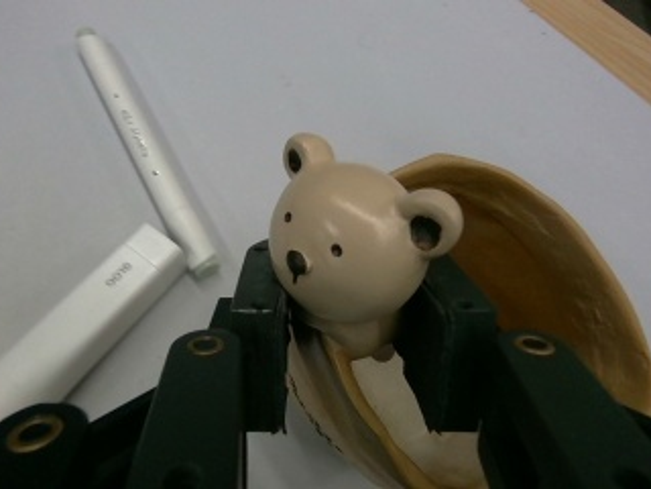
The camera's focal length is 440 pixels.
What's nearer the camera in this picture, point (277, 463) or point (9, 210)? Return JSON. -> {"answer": "point (277, 463)"}
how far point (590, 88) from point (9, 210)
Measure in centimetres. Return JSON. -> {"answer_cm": 30.9}
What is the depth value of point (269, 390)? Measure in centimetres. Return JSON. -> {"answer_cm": 7.4}
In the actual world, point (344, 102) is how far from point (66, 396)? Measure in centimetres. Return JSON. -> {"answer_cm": 18.1}
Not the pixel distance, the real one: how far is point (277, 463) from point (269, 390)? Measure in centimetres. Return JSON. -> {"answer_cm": 9.3}
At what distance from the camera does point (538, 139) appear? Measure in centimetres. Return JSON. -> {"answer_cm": 23.9}
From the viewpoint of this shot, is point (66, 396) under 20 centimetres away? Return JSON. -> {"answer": true}
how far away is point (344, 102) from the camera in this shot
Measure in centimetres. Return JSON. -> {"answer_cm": 23.1}
